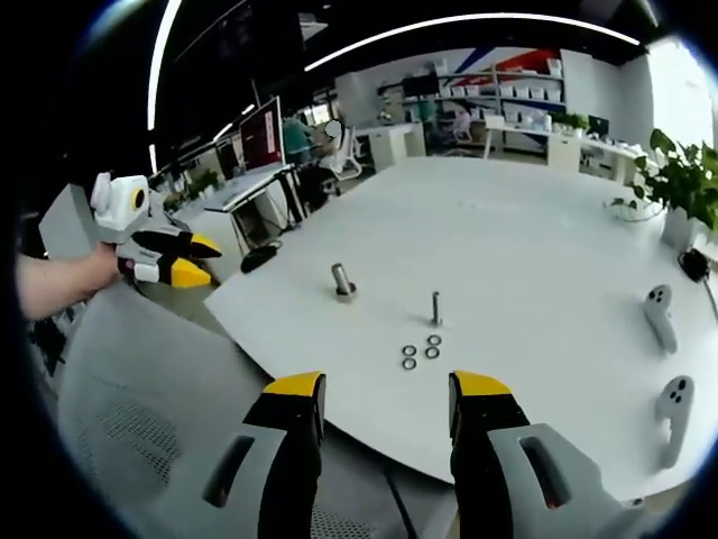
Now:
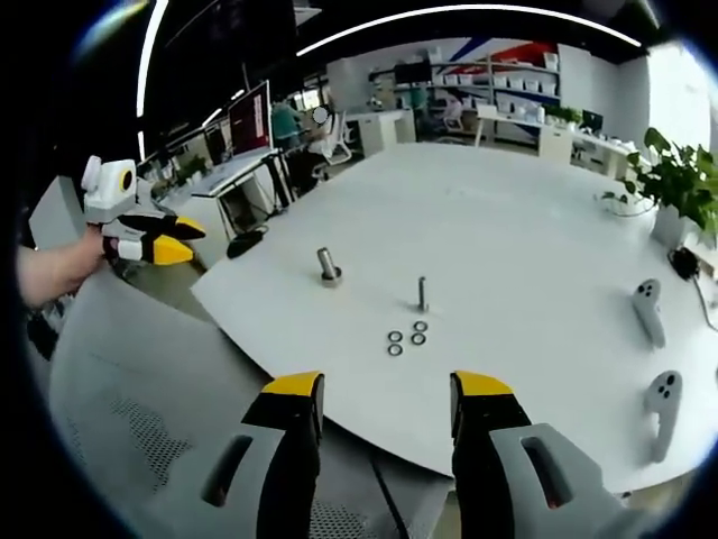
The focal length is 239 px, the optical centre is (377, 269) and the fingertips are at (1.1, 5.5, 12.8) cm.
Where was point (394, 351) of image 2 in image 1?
[408, 365]
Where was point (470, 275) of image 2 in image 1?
[483, 288]
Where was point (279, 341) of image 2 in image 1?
[294, 356]
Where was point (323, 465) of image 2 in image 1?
[328, 469]
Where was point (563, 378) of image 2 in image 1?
[572, 387]
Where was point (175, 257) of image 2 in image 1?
[193, 281]
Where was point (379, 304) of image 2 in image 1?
[393, 319]
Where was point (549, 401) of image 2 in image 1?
[558, 409]
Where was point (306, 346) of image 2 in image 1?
[321, 359]
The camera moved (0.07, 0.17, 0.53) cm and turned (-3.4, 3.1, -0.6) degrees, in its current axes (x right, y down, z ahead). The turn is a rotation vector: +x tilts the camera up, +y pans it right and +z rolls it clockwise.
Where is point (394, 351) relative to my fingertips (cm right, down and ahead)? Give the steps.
In image 1: (408, 365)
Lens distortion: small
Without the rotation = (408, 365) rotated by (3.4, -3.1, 0.6) degrees = (393, 349)
Parallax in y = 349 - 351 = -2 px, too small to triangulate
Depth by eye ≈ 28.0 cm
Right of the camera ≈ 2.0 cm
Down from the camera ≈ 10.1 cm
From the fingertips = (right, down, depth) - fingertips = (2.0, 10.1, 28.0) - (1.1, 5.5, 12.8) = (0.9, 4.6, 15.2) cm
Is that point where the fingertips would close? no
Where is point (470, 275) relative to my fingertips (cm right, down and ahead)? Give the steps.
In image 1: (483, 288)
Lens distortion: small
Without the rotation = (483, 288) rotated by (3.4, -3.1, 0.6) degrees = (467, 275)
Parallax in x = 467 - 470 = -3 px, too small to triangulate
Depth by eye ≈ 35.4 cm
Right of the camera ≈ 14.5 cm
Down from the camera ≈ 1.0 cm
From the fingertips = (right, down, depth) - fingertips = (14.5, 1.0, 35.4) - (1.1, 5.5, 12.8) = (13.4, -4.5, 22.6) cm
Is that point where the fingertips would close? no
